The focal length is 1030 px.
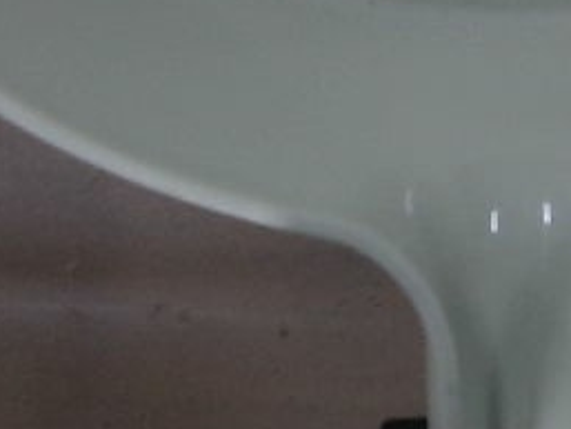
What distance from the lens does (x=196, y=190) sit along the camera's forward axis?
0.150 m

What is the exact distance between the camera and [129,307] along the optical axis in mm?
242

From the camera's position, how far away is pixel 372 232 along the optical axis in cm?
15.1

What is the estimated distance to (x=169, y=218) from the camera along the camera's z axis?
9.03 inches

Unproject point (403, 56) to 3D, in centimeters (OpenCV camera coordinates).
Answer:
(2.0, -2.7, 17.8)

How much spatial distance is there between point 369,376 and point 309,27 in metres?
0.094

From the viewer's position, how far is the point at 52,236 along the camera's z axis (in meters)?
0.235

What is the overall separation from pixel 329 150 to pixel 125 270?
0.296 feet

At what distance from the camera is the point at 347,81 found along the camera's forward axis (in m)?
0.172

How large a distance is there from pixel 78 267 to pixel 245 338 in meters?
0.040

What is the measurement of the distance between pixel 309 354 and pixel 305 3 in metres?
0.089

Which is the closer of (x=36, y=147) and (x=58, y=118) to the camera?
(x=58, y=118)

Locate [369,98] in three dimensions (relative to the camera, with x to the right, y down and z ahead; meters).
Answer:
(0.014, -0.019, 0.169)

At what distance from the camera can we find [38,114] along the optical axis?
148 millimetres

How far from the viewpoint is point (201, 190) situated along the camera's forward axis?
0.150m

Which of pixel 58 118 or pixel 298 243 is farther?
pixel 298 243

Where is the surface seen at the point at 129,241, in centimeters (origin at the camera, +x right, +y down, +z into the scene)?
(-3.3, 0.5, 23.3)

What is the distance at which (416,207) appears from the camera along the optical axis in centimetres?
15.4

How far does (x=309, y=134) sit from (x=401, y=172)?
15 mm

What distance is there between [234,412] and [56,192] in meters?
0.066
